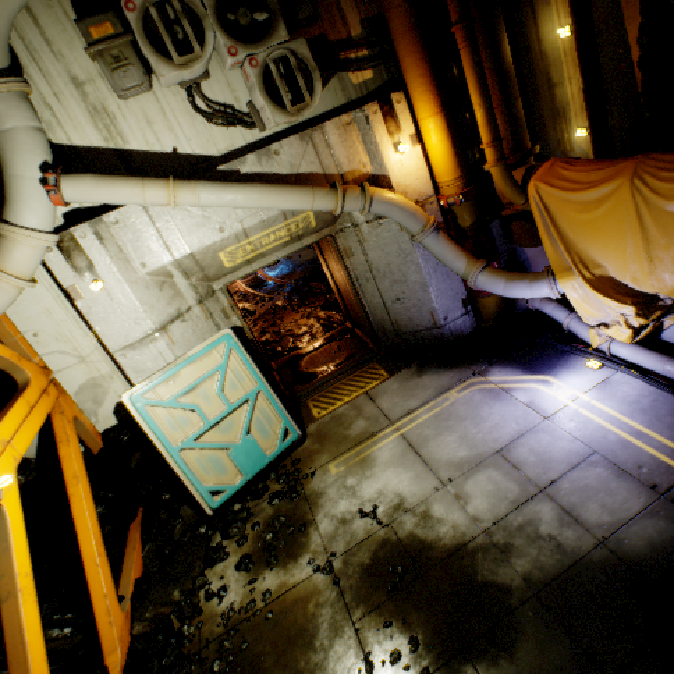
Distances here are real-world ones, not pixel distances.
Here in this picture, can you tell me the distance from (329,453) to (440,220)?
394cm

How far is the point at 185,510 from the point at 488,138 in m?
6.79

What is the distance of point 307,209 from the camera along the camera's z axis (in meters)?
6.10

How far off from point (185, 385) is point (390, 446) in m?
2.87

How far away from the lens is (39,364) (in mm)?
6159

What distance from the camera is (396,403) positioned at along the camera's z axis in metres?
6.87

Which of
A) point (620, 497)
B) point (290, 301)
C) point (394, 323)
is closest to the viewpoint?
point (620, 497)

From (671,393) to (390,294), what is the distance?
4162mm

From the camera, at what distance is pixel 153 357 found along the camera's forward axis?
627 centimetres

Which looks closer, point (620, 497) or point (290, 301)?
point (620, 497)

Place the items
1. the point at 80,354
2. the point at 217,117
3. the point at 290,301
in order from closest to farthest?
the point at 217,117 → the point at 80,354 → the point at 290,301

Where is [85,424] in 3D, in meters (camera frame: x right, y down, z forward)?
(-3.43, 1.18, 6.52)

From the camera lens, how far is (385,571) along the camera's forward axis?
4595 millimetres

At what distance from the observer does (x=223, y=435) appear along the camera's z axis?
21.0ft

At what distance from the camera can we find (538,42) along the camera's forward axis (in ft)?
20.2

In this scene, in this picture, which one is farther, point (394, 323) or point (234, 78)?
point (394, 323)

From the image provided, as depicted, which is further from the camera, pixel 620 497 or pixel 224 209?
pixel 224 209

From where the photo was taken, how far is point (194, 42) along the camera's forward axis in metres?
5.02

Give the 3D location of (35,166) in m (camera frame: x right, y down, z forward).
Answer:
(-3.26, -1.87, 5.02)

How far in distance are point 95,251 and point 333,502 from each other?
426 cm

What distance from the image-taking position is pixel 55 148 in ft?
18.2

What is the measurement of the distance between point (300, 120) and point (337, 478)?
497cm

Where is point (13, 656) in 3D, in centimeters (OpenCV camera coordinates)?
(-249, 246, 382)
